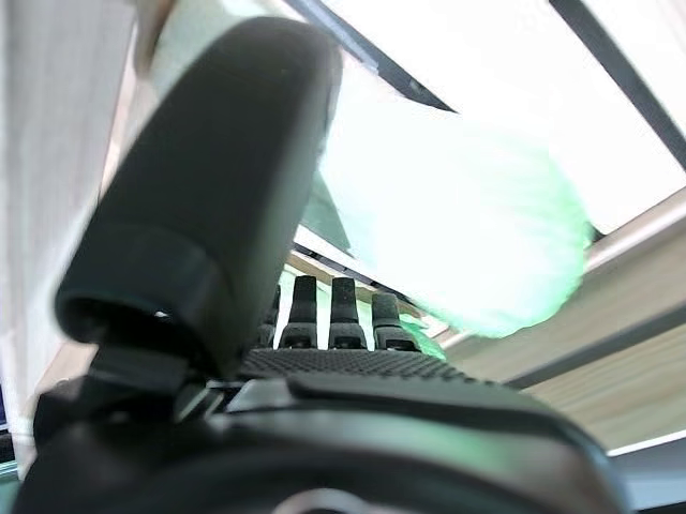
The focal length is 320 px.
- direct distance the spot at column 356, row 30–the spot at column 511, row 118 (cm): 12.1
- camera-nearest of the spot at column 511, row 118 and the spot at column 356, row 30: spot at column 356, row 30
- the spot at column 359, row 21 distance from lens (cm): 18.2
